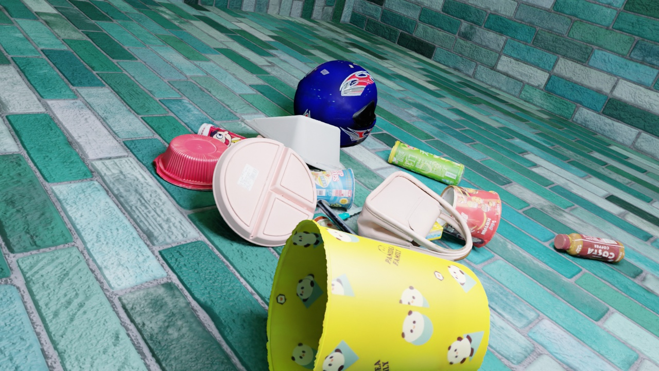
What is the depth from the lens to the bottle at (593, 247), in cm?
121.8
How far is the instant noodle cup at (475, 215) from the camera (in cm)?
110.1
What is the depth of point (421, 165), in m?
1.376
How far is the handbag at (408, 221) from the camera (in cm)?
99.9
